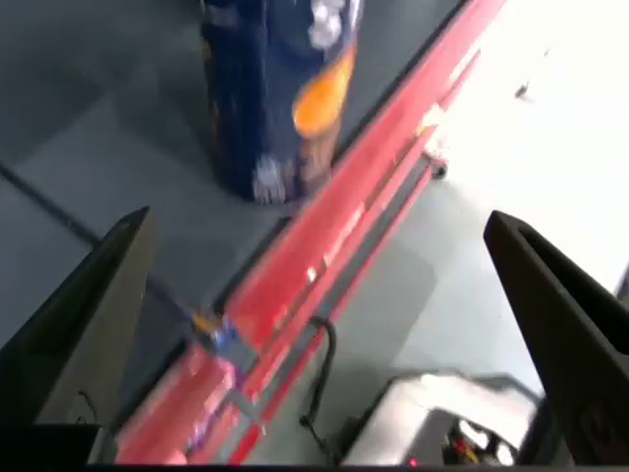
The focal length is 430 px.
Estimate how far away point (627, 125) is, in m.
1.663
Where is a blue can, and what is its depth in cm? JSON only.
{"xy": [279, 43], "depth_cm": 15.1}
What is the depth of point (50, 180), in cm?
25.1
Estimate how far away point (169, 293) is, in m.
0.223
